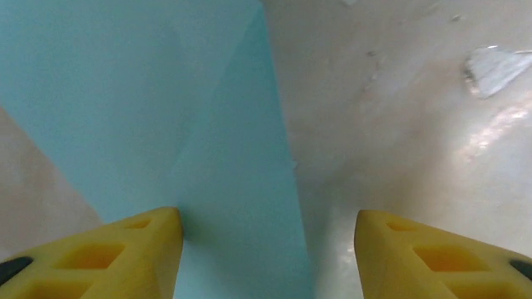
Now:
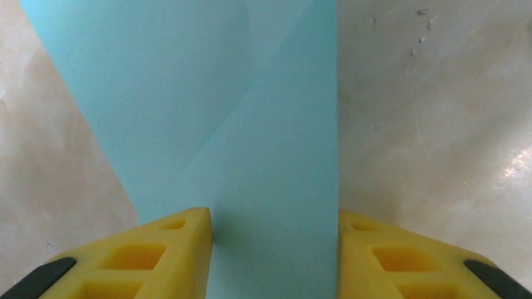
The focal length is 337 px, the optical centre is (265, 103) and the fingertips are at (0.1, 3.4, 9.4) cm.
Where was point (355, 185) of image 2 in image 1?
[319, 208]
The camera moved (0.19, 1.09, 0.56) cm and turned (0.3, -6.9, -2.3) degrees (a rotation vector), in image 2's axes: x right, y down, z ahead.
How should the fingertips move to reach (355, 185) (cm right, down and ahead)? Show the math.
In image 1: (319, 208)
Lens distortion: small
Without the rotation = (319, 208) rotated by (-0.3, 6.9, 2.3) degrees = (357, 216)
Parallax in y = 216 - 185 = 31 px
Pixels from centre = 216 - 103 = 113 px
Depth = (focal length · move down - pixels from centre · move ahead) / parallax = (337 · 1.09 - 113 · 0.56) / 31 = (367.33 - 63.28) / 31 = 304.05 / 31 = 9.8 cm
Right of the camera = (x - centre x) · depth / focal length = (355 - 265) · 9.8 / 337 = 2.6 cm
Down from the camera = (y - centre y) · depth / focal length = (185 - 103) · 9.8 / 337 = 2.4 cm
Offset = (right, down, depth) - fingertips = (2.6, 2.4, 9.8) - (0.1, 3.4, 9.4) = (2.5, -1.0, 0.4) cm
Between the fingers? maybe
